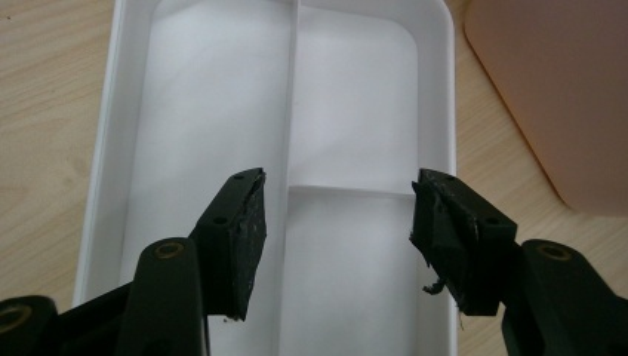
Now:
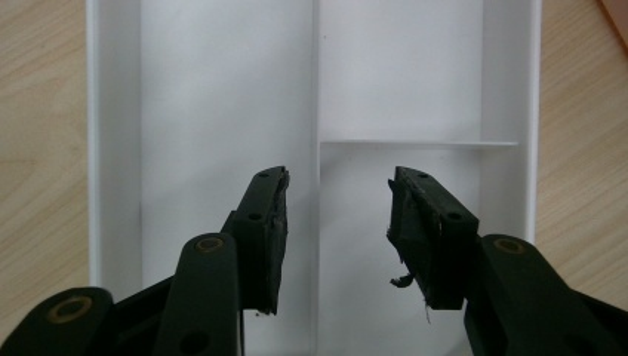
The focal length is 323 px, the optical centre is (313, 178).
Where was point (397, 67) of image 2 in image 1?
[353, 131]
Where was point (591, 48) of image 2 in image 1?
[497, 127]
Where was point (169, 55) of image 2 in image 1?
[165, 107]
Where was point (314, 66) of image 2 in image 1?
[287, 125]
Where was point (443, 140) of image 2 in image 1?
[388, 190]
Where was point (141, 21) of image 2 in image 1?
[144, 78]
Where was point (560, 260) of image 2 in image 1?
hidden
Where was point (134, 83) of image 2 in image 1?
[131, 128]
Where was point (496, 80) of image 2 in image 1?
[428, 146]
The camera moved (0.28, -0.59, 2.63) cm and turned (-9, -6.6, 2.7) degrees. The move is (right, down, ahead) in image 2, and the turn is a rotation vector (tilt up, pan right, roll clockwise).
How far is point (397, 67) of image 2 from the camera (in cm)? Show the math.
Same point in image 1: (353, 131)
Lens distortion: small
Without the rotation = (353, 131) rotated by (9, 6.6, -2.7) degrees = (390, 73)
Shift in x = 390 - 397 = -7 px, too small to triangulate
Depth by eye ≈ 14.1 cm
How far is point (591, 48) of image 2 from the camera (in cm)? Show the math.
Same point in image 1: (497, 127)
Lens distortion: small
Without the rotation = (497, 127) rotated by (9, 6.6, -2.7) degrees = (555, 56)
Shift in x = 555 - 591 = -36 px
Pixels from centre = 555 - 313 = 242 px
Depth = (focal length × move right - pixels from centre × move ahead) / shift = (323 × 0.28 - 242 × 2.63) / (-36) = (90.44 - 636.46) / (-36) = -546.02 / (-36) = 15.2 cm
